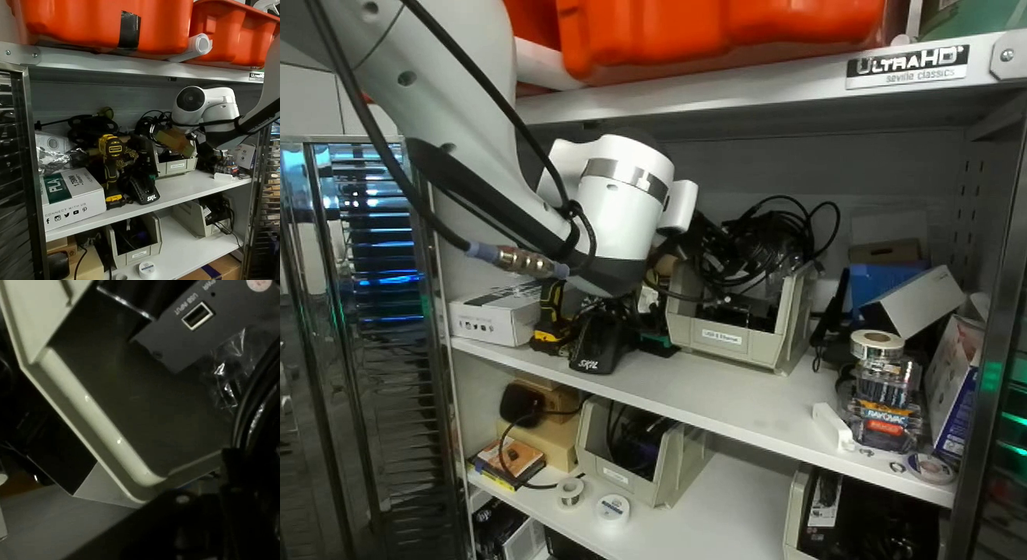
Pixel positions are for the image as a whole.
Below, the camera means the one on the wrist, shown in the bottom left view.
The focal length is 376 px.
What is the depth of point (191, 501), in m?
0.118
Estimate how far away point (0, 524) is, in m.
0.343
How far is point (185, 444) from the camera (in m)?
0.223
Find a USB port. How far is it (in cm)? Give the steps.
Location: (197, 315)
Opposite edges: (186, 326), (210, 306)
Apparent span = sqrt((210 - 186)**2 + (326 - 306)**2) = 31 px
Real span ~ 1.5 cm
Distance = focal length * real span / apparent span = 376 * 1.5 / 31 = 18.2 cm
